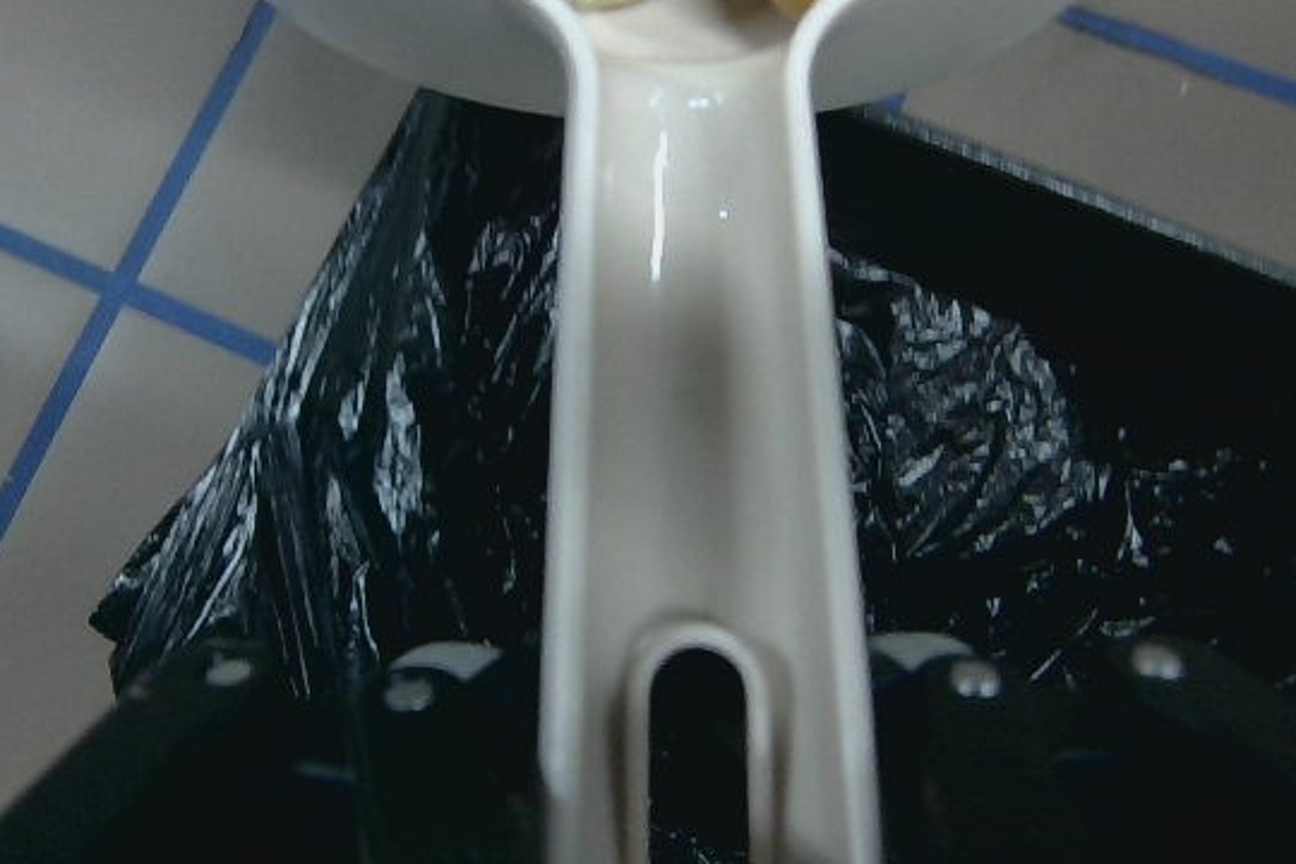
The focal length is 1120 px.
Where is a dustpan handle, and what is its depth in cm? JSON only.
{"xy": [704, 534], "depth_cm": 13.6}
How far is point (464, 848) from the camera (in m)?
0.085
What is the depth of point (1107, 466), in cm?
37.8
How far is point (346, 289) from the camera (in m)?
0.311
